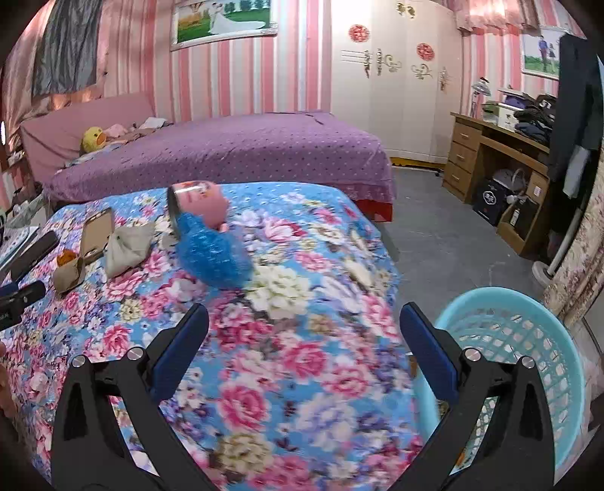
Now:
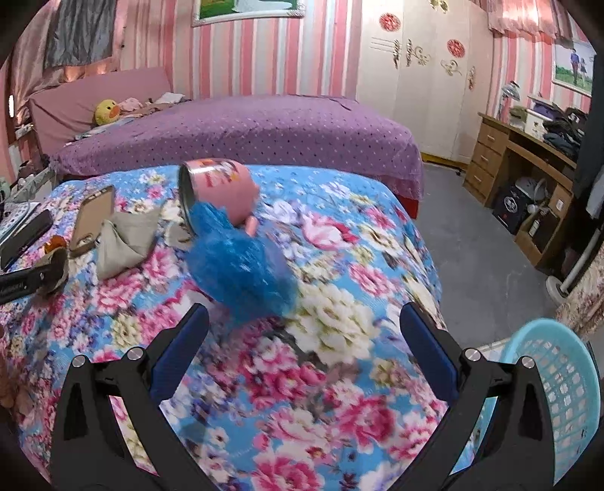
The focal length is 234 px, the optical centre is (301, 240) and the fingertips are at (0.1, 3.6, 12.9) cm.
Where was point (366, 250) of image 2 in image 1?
[312, 241]
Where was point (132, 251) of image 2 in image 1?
[134, 254]
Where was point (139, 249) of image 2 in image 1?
[140, 253]
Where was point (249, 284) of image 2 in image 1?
[220, 267]
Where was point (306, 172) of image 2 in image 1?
[270, 185]
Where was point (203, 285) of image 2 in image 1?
[188, 273]
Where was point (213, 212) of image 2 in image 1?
[193, 219]
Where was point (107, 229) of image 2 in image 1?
[112, 240]
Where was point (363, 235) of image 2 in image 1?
[311, 230]
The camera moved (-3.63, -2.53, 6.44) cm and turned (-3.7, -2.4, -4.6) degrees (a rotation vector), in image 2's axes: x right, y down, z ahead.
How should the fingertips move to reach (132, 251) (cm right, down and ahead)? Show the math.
Match in image 1: (134, 254)
Lens distortion: too large to triangulate
Depth ≈ 18.1 cm
Right of the camera ≈ -16.2 cm
Down from the camera ≈ 1.1 cm
Offset = (right, down, depth) - fingertips = (-16.2, 1.1, 18.1) - (0.1, 3.6, 12.9) = (-16.3, -2.5, 5.2) cm
Is that point where the fingertips would close? no
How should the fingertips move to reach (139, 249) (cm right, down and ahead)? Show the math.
Match in image 1: (140, 253)
Lens distortion: too large to triangulate
Depth ≈ 18.7 cm
Right of the camera ≈ -15.7 cm
Down from the camera ≈ 0.9 cm
Offset = (right, down, depth) - fingertips = (-15.7, 0.9, 18.7) - (0.1, 3.6, 12.9) = (-15.8, -2.7, 5.8) cm
Is that point where the fingertips would close? no
